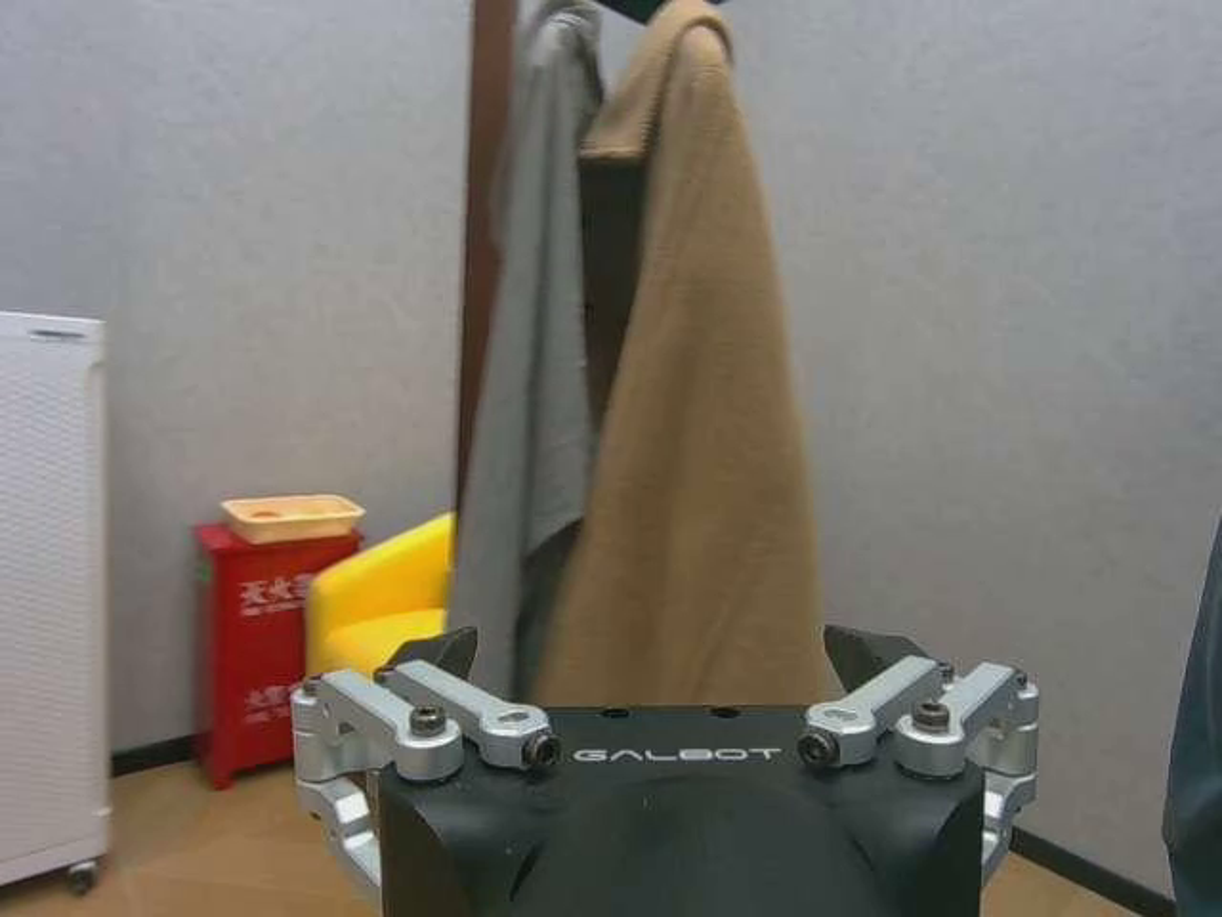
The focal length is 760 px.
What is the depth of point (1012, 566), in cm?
162.9
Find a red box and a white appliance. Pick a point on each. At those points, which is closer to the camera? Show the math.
Red box: pixel (251, 640), depth ≈ 173.1 cm
White appliance: pixel (48, 593), depth ≈ 138.4 cm
Comparison: 138.4 < 173.1
Answer: white appliance
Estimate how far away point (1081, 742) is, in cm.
152.7
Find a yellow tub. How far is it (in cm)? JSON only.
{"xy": [379, 614], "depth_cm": 178.9}
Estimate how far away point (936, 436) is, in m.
1.76
